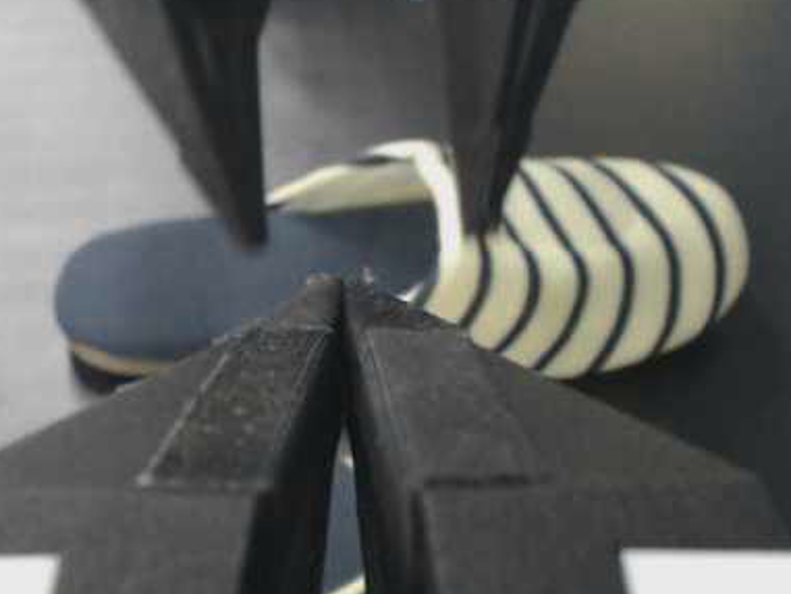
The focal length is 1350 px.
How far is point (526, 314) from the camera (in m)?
0.456
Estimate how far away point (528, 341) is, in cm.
45.9
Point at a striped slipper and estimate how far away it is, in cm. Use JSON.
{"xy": [615, 256], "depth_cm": 47.6}
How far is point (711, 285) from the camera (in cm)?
48.6
